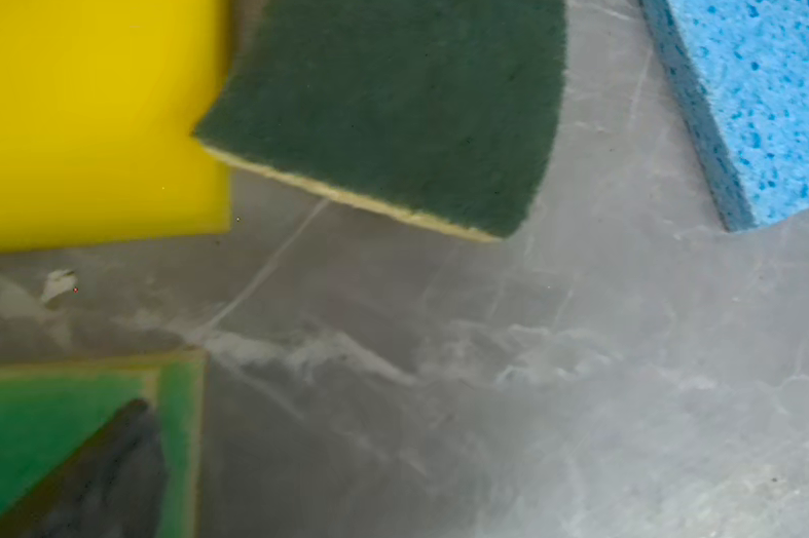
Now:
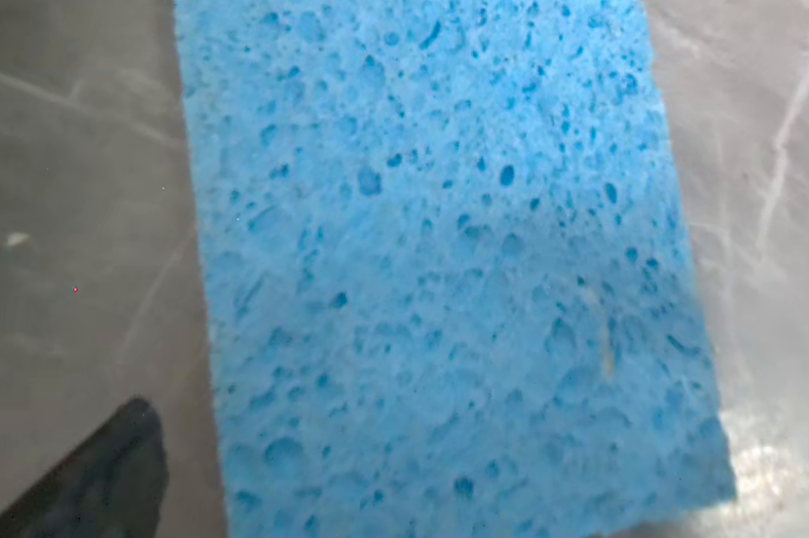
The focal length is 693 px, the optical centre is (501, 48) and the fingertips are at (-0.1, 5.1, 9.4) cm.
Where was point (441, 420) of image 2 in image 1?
out of view
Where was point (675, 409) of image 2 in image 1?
out of view
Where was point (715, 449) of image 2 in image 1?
out of view
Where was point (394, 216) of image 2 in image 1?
[766, 25]
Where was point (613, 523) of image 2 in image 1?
out of view
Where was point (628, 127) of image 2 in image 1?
out of view
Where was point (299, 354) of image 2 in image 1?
[746, 93]
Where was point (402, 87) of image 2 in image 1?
out of view
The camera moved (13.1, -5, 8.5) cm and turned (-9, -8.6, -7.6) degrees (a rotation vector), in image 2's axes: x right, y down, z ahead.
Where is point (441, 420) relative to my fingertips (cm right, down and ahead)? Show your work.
In image 1: out of view, so can't triangulate
Estimated depth ~ 10.7 cm
Right of the camera ~ -0.9 cm
Down from the camera ~ 5.4 cm
Offset = (right, down, depth) - fingertips = (-0.9, 5.4, 10.7) - (-0.1, 5.1, 9.4) = (-0.8, 0.3, 1.3) cm
Is that point where the fingertips would close? maybe
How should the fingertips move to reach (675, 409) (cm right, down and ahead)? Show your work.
In image 1: out of view, so can't triangulate
Estimated depth ~ 11.0 cm
Right of the camera ~ 2.8 cm
Down from the camera ~ 5.4 cm
Offset = (right, down, depth) - fingertips = (2.8, 5.4, 11.0) - (-0.1, 5.1, 9.4) = (2.9, 0.3, 1.6) cm
Is that point where the fingertips would close? maybe
